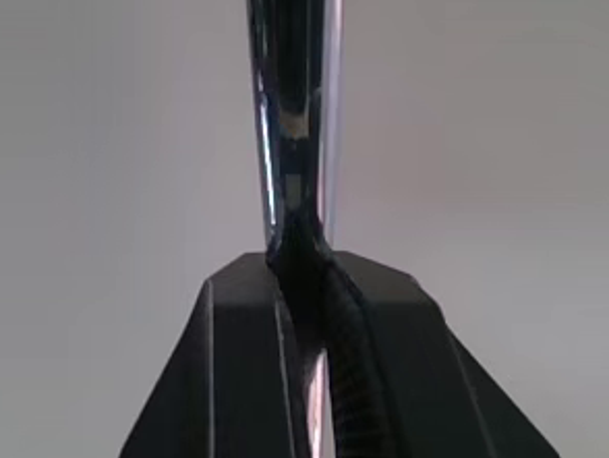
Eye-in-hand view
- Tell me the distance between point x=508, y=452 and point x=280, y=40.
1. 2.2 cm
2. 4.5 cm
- 2.
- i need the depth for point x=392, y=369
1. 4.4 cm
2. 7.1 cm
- 2.
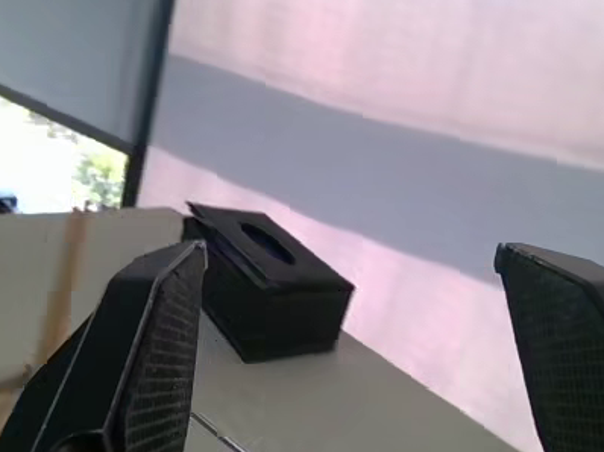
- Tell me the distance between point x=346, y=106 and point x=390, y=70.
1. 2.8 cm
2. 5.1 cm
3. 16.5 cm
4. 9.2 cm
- 4.
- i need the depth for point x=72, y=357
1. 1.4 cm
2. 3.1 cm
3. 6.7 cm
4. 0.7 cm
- 3.
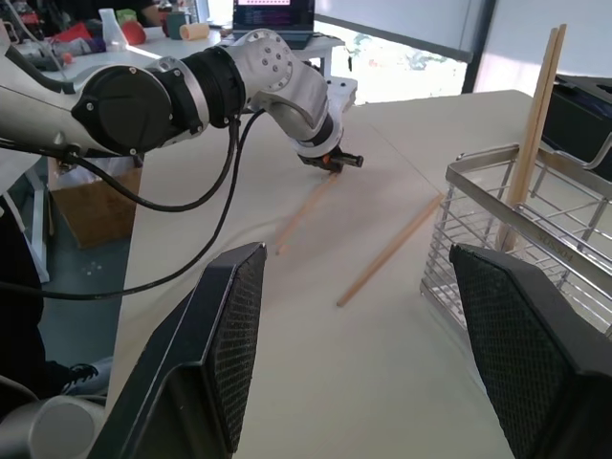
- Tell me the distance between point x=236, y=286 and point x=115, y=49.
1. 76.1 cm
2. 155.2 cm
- 2.
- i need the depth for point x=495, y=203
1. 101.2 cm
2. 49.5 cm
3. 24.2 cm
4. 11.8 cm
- 3.
